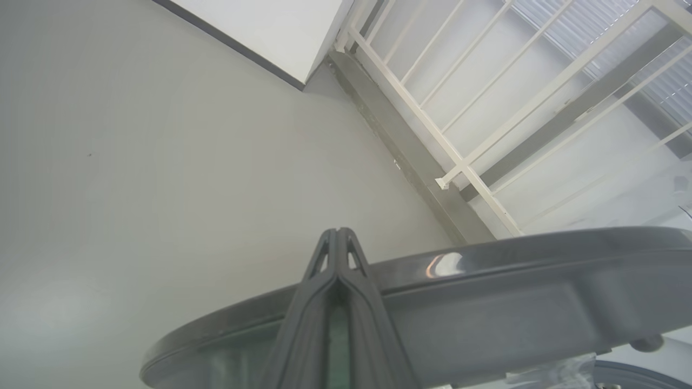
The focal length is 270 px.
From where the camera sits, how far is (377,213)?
38.12 inches

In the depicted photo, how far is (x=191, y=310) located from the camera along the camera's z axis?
1.807 feet

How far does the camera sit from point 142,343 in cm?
48.5
